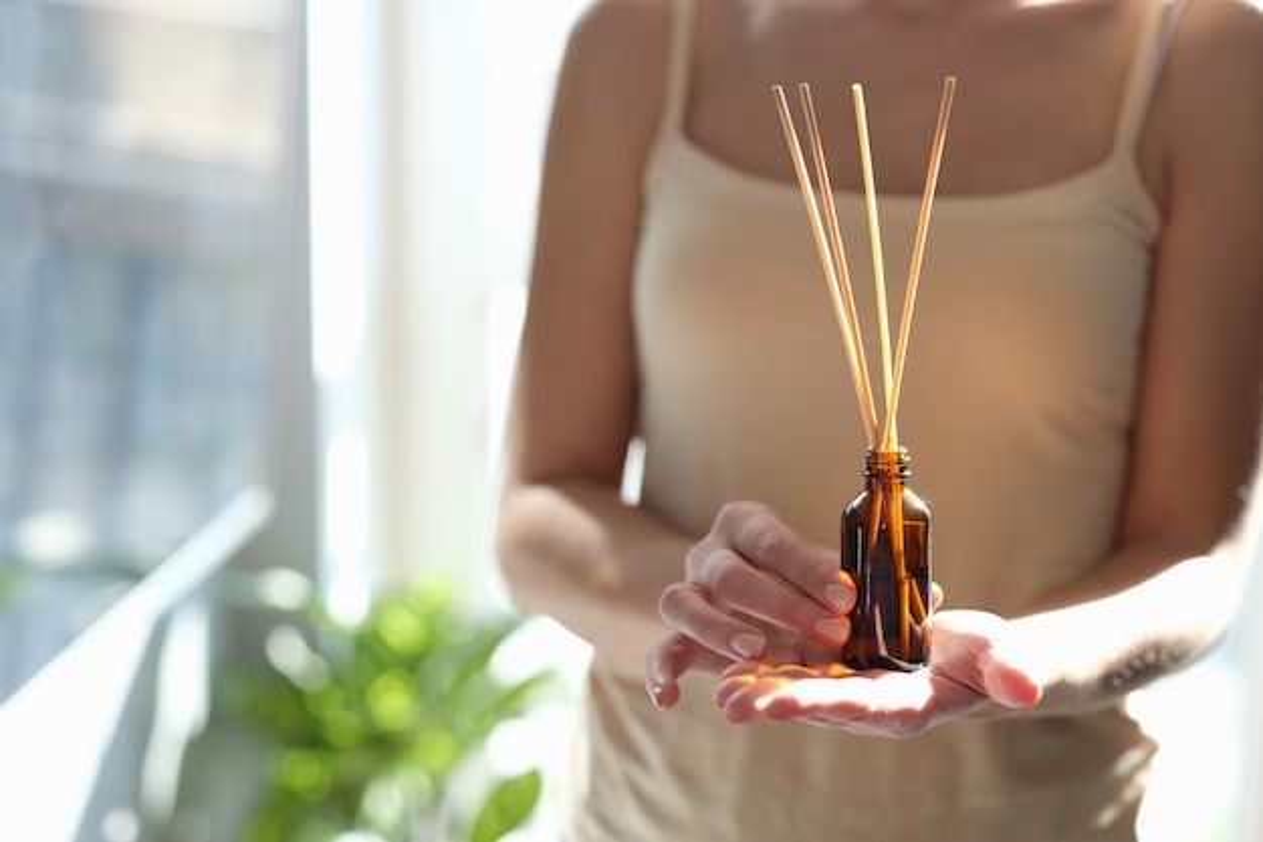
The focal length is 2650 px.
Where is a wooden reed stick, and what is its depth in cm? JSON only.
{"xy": [919, 263], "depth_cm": 112.8}
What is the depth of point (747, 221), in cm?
135.3
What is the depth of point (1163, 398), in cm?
129.0
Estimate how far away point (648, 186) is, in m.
1.394
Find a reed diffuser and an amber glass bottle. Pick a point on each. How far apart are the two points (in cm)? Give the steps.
Reed diffuser: pixel (886, 461), depth ≈ 111.3 cm
Amber glass bottle: pixel (886, 568), depth ≈ 111.5 cm
Gap across the image ≈ 4.5 cm
Depth gap = 111.5 − 111.3 = 0.2 cm
Straight-line distance = √(gap across the image² + depth gap²) = √(4.5² + 0.2²) = 4.5 cm
